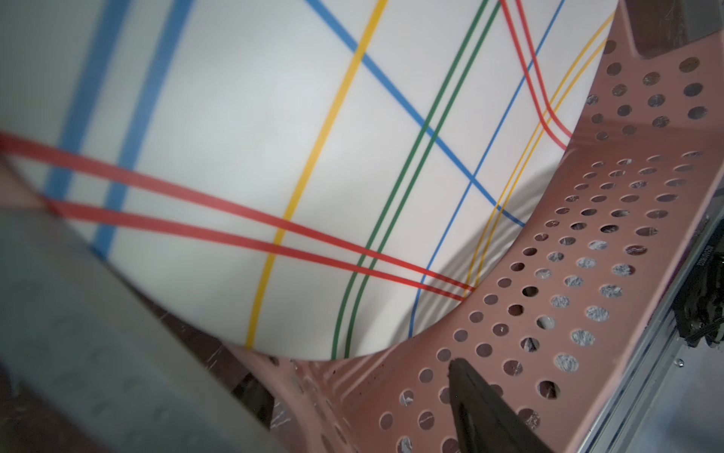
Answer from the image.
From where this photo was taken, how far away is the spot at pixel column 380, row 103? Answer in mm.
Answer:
about 81 millimeters
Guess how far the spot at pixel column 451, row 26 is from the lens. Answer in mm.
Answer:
about 87 millimeters
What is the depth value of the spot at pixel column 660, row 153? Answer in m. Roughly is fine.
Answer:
about 0.17 meters
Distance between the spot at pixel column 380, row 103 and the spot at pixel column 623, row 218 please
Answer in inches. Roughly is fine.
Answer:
about 7 inches
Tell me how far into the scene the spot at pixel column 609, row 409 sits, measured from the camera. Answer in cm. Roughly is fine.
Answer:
about 27 centimeters
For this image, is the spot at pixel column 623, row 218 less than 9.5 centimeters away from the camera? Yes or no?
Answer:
no
